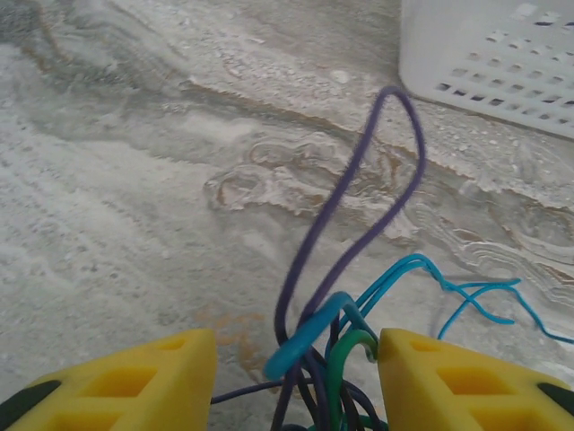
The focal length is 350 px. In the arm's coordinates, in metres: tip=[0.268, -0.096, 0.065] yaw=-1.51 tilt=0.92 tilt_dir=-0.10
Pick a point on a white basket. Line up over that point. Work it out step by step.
White basket: pixel (491, 57)
Where the gripper would land: (270, 361)
Error right in the image ≈ 0.092 m
Error up in the image ≈ 0.127 m
Image right, in the arm's axes = (cos(yaw), sin(yaw)) = (cos(-1.51), sin(-1.51)) = (0.061, -0.998)
Image up, in the arm's axes = (-sin(yaw), cos(yaw)) = (0.998, 0.061)
Move = error right * image right + error up * image up = 0.092 * (0.061, -0.998) + 0.127 * (0.998, 0.061) = (0.132, -0.084) m
New position = tip + move = (0.268, -0.096) + (0.132, -0.084) = (0.400, -0.180) m
Length of the move = sqrt(0.132^2 + (-0.084)^2) = 0.156 m
Lined up already (within 0.02 m)? 0.156 >= 0.02, so no
